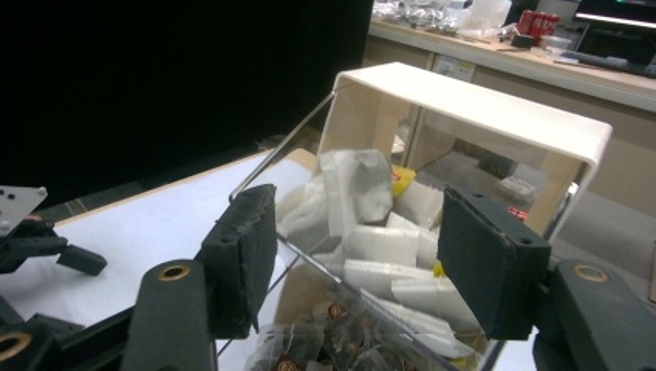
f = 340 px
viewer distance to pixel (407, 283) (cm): 14
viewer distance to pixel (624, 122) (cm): 116
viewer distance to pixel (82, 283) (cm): 35
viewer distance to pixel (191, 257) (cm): 39
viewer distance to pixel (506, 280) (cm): 7
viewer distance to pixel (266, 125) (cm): 123
